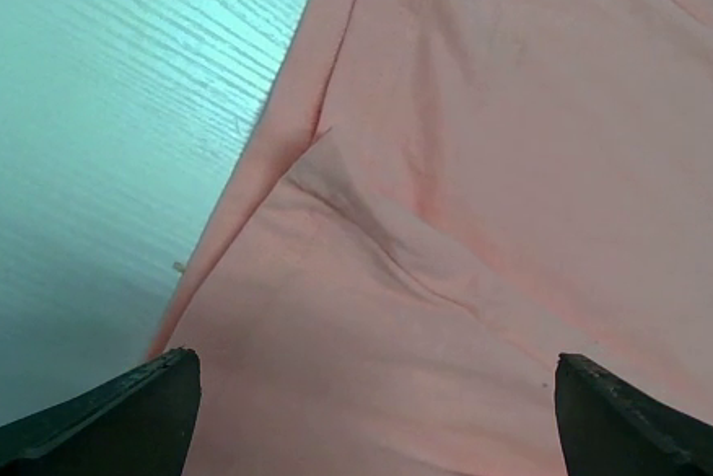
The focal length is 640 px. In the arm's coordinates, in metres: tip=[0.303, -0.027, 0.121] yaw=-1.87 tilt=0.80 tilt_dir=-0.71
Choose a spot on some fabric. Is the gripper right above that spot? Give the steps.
Fabric: pixel (533, 145)
Spot straight below the gripper: (277, 294)
Gap right in the picture ~ 0.112 m
Gap up in the picture ~ 0.059 m
Picture right, in the arm's axes = (cos(yaw), sin(yaw)) = (cos(-1.87), sin(-1.87)) = (-0.295, -0.956)
Picture up, in the arm's axes = (-sin(yaw), cos(yaw)) = (0.956, -0.295)
Move = gap right * picture right + gap up * picture up = 0.112 * (-0.295, -0.956) + 0.059 * (0.956, -0.295) = (0.023, -0.124) m
Target = tip + move = (0.303, -0.027) + (0.023, -0.124) = (0.326, -0.151) m
Length of the move = sqrt(0.023**2 + (-0.124)**2) = 0.126 m
Lined up (within 0.02 m)? 0.126 >= 0.02, so no
